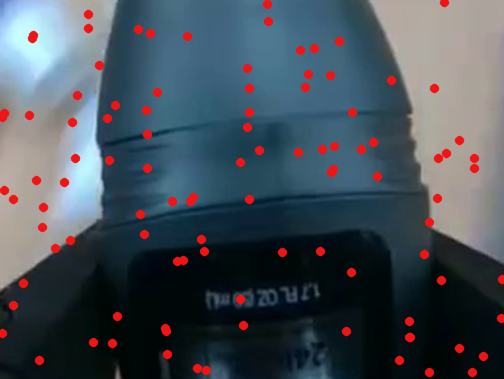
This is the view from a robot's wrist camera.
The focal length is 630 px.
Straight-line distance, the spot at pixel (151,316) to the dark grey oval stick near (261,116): 2.7cm.
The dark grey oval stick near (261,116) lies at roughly 7.4cm from the camera.
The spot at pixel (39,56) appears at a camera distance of 17.8cm.
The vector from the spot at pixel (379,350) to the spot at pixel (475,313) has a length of 1.3cm.
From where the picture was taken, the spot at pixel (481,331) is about 8.1cm away.
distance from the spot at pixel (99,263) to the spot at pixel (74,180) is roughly 8.1cm
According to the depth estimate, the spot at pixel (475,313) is 8.1cm from the camera.
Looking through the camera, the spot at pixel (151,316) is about 7.6cm away.
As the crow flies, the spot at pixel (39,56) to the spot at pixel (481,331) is 14.3cm.
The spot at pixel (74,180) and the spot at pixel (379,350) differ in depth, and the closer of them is the spot at pixel (379,350).
